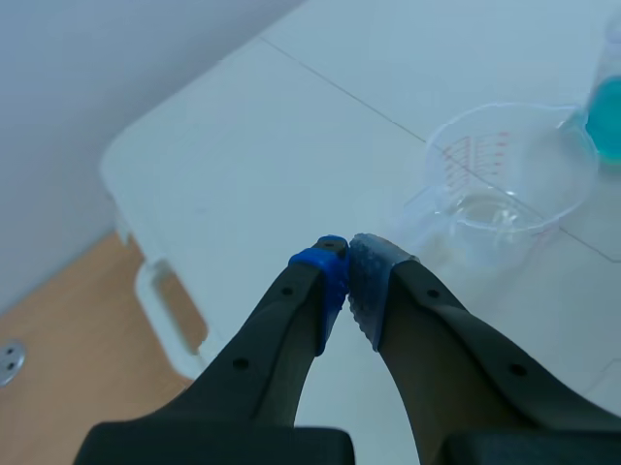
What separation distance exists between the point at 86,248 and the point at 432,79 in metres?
0.683

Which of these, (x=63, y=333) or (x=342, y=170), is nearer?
(x=342, y=170)

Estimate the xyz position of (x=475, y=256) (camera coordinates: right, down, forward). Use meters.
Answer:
(0.125, 0.013, 0.293)

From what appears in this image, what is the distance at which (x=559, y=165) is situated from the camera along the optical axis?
31.4 centimetres

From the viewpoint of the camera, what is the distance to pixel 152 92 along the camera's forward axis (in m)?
0.638

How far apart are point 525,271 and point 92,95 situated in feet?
2.078

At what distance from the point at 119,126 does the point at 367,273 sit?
0.659 m

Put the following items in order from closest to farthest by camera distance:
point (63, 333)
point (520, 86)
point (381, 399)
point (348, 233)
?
point (381, 399) < point (348, 233) < point (520, 86) < point (63, 333)

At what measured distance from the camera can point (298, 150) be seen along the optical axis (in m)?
0.398

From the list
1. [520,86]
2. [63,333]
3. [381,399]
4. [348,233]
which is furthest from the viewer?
[63,333]

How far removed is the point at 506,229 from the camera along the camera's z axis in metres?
0.298

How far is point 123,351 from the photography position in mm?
592

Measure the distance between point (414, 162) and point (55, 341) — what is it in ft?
2.109

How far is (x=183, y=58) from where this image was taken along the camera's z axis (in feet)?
2.091

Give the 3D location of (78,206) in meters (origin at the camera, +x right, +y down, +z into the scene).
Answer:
(-0.420, -0.059, 0.676)

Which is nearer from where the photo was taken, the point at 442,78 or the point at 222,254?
the point at 222,254

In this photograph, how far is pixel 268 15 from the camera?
0.681 metres

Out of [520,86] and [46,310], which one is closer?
[520,86]

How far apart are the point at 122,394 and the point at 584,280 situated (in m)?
0.588

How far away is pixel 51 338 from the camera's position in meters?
0.638

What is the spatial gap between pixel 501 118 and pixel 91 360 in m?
0.654

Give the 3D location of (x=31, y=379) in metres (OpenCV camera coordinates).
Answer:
(-0.454, 0.225, 0.608)

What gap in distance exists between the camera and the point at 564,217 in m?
0.291
